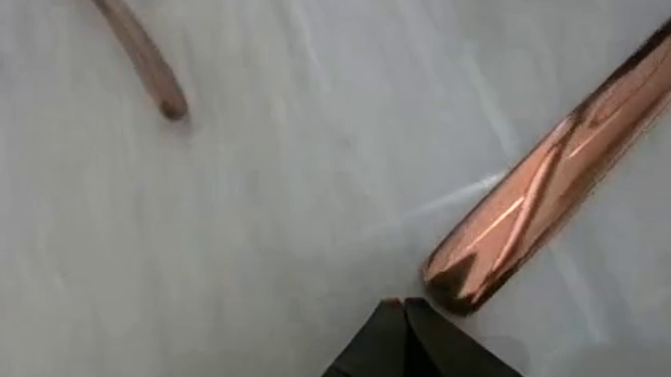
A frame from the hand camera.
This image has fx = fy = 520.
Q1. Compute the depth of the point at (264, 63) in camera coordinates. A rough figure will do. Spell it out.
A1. One hundred fourteen millimetres.

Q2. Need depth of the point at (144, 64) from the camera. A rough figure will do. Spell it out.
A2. One hundred seventeen millimetres.

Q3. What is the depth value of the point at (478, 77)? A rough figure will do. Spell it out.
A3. One hundred five millimetres.

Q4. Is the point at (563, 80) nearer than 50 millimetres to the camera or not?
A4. No.

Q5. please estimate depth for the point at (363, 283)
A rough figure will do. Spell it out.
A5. One hundred millimetres.

